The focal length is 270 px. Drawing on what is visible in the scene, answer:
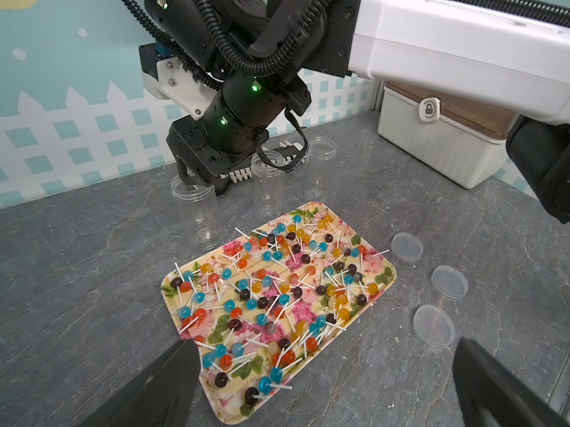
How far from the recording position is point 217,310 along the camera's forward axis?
37.7cm

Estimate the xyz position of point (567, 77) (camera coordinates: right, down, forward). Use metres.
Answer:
(0.188, -0.085, 0.149)

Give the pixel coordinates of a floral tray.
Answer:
(227, 417)

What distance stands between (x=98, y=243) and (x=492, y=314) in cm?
61.6

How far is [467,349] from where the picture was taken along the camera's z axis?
0.077m

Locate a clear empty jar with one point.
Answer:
[195,210]

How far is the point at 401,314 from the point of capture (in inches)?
14.36

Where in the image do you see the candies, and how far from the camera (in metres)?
(267, 299), 0.381 metres

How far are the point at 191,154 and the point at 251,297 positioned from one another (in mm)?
198

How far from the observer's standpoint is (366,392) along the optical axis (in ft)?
0.990

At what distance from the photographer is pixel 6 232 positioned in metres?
0.487

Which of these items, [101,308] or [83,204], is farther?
[83,204]

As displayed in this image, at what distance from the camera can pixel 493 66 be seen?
163mm

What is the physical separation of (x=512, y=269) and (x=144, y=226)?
0.642 meters

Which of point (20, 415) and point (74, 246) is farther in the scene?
point (74, 246)

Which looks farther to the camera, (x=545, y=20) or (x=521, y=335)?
(x=521, y=335)

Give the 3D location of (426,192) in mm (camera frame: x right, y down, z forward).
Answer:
(323, -45, 565)

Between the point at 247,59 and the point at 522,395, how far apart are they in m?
0.236

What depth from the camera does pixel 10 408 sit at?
1.038 ft

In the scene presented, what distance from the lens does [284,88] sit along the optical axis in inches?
8.98
